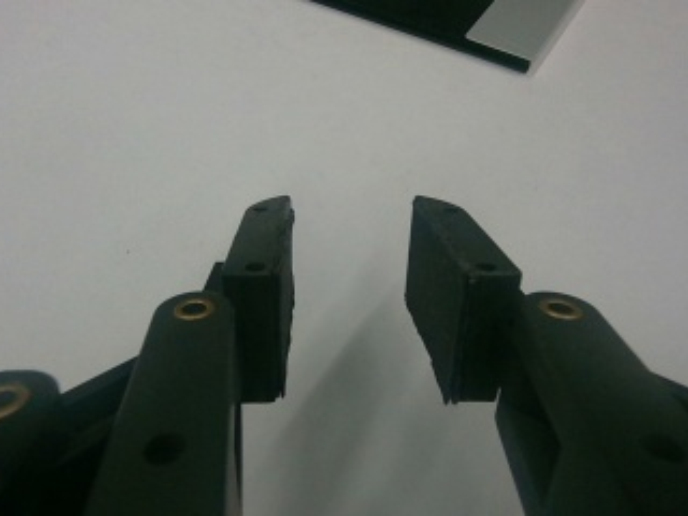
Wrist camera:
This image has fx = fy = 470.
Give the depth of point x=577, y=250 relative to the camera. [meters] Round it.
Approximately 0.14 meters.
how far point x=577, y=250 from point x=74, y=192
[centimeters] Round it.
Approximately 17 centimeters.
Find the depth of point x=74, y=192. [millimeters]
Approximately 157 millimeters.
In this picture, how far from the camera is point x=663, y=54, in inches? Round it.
Approximately 8 inches.
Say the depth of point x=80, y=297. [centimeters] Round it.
Approximately 13 centimeters.
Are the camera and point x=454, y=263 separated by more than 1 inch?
Yes.
